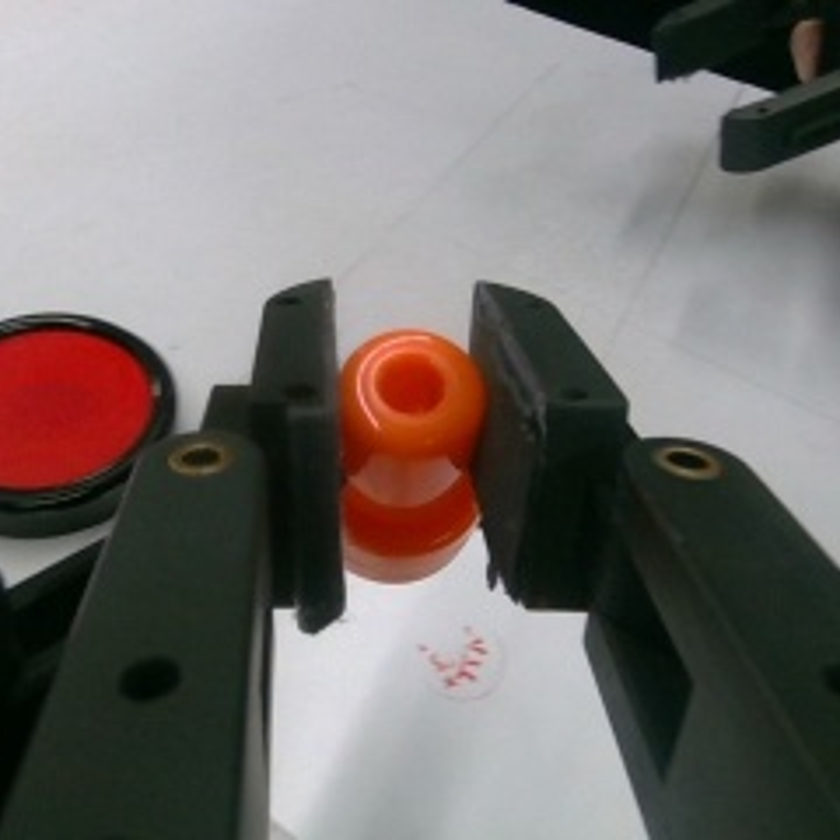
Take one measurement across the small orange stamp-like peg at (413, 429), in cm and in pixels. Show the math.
Actual span ~ 3.6 cm
Edge pixels: (413, 330), (413, 579)
Span in pixels = 579 - 330 = 249 px
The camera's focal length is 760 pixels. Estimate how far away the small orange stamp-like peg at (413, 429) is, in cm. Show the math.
Depth = focal length * actual span / span in pixels = 760 * 3.6 / 249 = 11.0 cm
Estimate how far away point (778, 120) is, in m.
0.24
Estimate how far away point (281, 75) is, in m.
0.36
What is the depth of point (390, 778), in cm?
16.3
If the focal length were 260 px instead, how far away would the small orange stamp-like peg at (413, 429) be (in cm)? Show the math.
Depth = focal length * actual span / span in pixels = 260 * 3.6 / 249 = 3.8 cm
